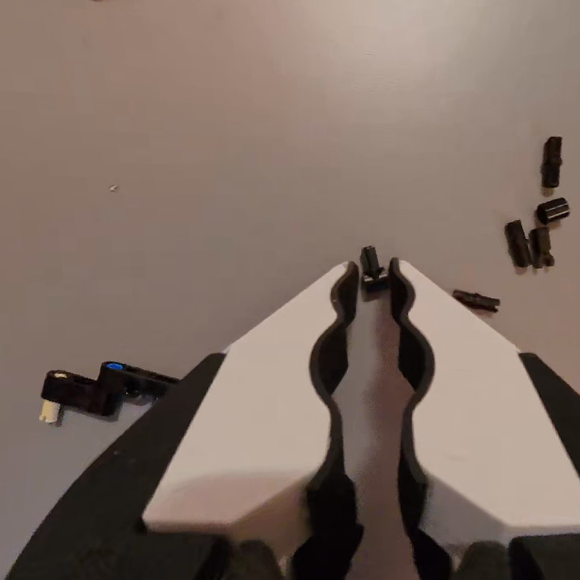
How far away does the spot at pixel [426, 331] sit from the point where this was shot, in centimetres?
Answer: Roughly 9.6 centimetres.
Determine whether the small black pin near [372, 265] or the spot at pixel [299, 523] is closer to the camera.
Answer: The spot at pixel [299, 523].
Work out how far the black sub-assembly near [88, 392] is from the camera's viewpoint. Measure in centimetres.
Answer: Roughly 16.2 centimetres.
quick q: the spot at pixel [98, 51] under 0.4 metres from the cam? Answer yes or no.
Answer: Yes.
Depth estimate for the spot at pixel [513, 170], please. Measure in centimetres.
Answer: Roughly 14.6 centimetres.
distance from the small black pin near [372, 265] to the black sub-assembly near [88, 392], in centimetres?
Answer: Roughly 10.1 centimetres.
